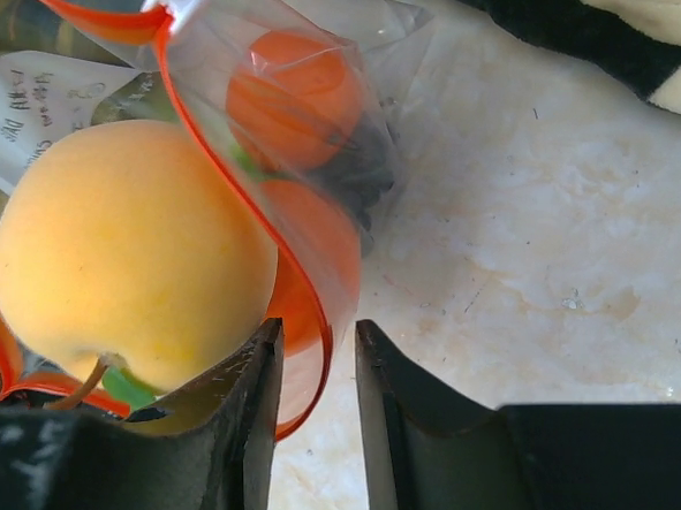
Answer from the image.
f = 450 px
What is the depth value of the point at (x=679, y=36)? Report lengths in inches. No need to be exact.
Around 8 inches.
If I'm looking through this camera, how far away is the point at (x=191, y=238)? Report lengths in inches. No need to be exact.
I'd say 5 inches.
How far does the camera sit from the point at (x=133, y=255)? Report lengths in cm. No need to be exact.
Somewhere near 11 centimeters.
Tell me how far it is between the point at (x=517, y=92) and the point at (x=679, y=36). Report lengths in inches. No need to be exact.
Roughly 4 inches in a straight line.
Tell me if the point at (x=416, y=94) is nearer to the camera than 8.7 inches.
no
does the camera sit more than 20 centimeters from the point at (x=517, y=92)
yes
